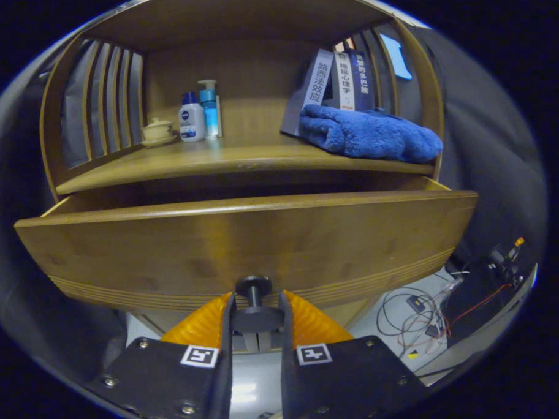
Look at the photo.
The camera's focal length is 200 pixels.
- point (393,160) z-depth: 0.21 m.
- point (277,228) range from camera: 0.12 m.
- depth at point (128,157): 0.28 m.
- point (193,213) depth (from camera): 0.11 m.
